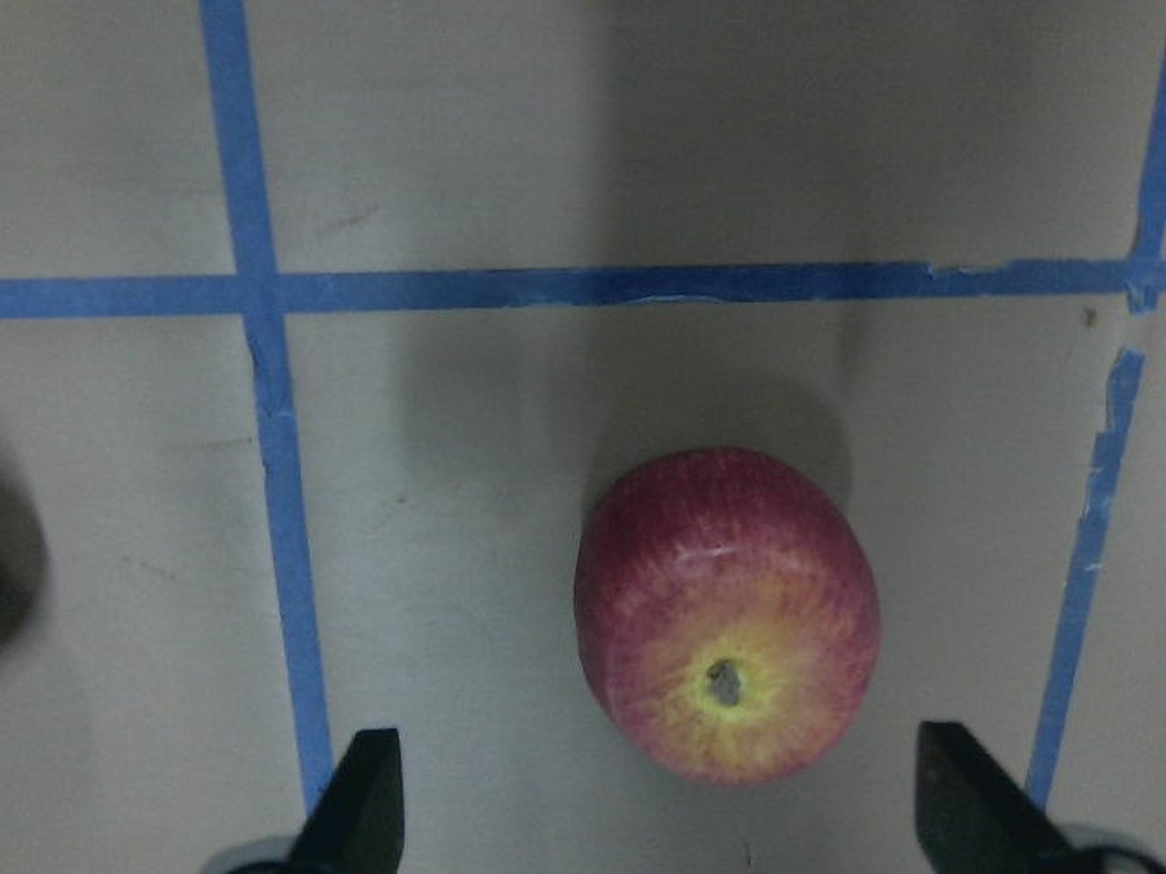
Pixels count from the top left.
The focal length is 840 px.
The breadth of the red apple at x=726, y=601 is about 6.9 cm.
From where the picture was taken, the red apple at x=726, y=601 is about 18.5 cm away.
